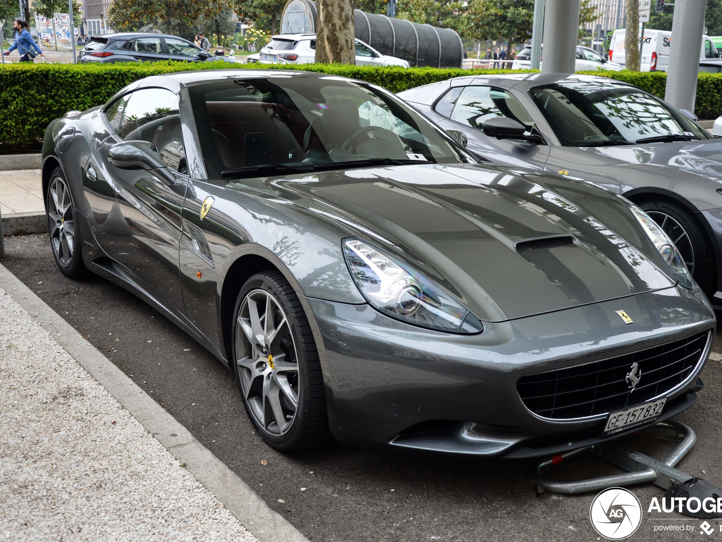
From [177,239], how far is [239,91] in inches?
35.0

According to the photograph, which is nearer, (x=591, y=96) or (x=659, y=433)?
(x=659, y=433)

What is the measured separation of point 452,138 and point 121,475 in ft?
8.58

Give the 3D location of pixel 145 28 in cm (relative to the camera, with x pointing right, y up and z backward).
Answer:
(-1076, 1207, -3597)

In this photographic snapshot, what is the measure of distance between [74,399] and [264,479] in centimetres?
100

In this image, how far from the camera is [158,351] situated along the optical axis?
12.9 ft

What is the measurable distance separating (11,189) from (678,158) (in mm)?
6594

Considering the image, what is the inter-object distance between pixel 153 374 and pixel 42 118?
22.1ft

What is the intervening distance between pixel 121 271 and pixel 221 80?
1246 mm

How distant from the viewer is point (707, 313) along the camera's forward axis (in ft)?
9.06

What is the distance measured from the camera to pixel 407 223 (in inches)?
110

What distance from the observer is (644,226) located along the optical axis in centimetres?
322

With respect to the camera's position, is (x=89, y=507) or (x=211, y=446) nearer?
(x=89, y=507)

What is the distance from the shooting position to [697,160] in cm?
469

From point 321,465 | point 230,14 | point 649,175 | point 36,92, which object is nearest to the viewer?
point 321,465

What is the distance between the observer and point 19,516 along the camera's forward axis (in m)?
2.27

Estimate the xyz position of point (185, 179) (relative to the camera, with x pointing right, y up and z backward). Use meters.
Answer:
(-0.83, 0.43, -3.38)

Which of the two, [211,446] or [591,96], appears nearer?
[211,446]

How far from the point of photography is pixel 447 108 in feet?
19.9

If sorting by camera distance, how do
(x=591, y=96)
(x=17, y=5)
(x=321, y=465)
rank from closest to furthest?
(x=321, y=465)
(x=591, y=96)
(x=17, y=5)

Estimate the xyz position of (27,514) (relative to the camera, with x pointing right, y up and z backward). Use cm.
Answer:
(-105, -77, -228)

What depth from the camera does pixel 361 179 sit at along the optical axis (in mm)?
3292

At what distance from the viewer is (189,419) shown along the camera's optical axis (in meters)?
3.17
